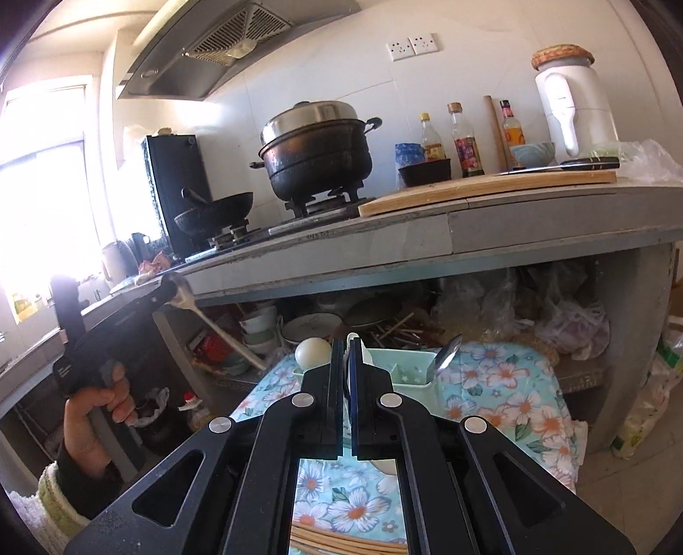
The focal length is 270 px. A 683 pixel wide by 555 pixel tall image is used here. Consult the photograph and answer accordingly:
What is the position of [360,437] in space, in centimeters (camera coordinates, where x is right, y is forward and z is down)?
(0.5, 6.8, 4.6)

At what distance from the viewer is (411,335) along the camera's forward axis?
61.3cm

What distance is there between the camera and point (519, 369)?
0.361 meters

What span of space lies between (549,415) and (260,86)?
137.2 cm

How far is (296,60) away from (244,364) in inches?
46.53

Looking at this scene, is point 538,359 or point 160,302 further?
point 538,359

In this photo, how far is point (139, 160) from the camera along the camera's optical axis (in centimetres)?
90.6

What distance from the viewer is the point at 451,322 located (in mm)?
586

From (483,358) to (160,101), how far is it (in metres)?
1.963

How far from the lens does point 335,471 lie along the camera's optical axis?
0.295 m

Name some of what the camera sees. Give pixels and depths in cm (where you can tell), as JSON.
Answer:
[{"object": "grey counter", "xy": [517, 222], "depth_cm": 29.3}, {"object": "white ladle", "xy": [312, 352], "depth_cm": 38.8}, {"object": "pale green utensil holder", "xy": [404, 366], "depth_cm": 30.6}, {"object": "cutting board", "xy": [487, 187], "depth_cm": 32.2}, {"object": "white appliance", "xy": [574, 108]}, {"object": "metal spoon", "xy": [445, 354], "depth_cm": 23.5}]

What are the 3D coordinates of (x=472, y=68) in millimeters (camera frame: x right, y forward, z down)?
(427, 607, -698)

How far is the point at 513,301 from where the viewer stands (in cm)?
51.4

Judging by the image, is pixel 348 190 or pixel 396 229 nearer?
pixel 396 229

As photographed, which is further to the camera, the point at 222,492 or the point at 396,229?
the point at 396,229

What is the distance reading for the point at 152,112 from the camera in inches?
41.80

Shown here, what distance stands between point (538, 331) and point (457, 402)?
1.110ft

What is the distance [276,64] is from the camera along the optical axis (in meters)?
0.841
